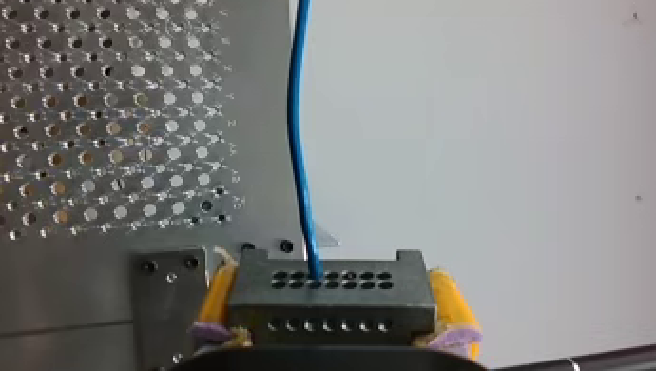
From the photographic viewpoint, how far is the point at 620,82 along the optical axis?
110.5 centimetres

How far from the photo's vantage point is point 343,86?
0.468m

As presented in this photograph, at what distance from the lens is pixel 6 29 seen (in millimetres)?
392

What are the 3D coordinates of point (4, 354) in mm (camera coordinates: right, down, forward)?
(-225, 118, 397)

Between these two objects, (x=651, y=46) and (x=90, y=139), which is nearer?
(x=90, y=139)

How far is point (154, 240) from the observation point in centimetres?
41.8

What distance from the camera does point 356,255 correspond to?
477 millimetres

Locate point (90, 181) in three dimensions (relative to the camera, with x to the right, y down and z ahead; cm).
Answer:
(-16.9, -0.3, 40.8)

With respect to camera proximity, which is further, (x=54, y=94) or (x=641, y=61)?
(x=641, y=61)

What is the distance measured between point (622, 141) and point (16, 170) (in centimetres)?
106.0

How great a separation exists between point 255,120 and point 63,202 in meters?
0.148

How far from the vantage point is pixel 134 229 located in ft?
1.359

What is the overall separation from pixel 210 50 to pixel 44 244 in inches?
7.12

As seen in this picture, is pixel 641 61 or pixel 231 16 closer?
pixel 231 16

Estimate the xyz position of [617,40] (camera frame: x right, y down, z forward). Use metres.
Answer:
(0.544, -0.272, 1.093)

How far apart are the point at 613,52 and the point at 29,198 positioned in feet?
3.431

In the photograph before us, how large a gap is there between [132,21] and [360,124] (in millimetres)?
189

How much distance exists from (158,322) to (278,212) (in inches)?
4.68

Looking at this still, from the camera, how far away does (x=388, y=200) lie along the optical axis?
485mm

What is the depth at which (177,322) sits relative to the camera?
1.372 feet

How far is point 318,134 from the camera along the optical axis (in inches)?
18.16
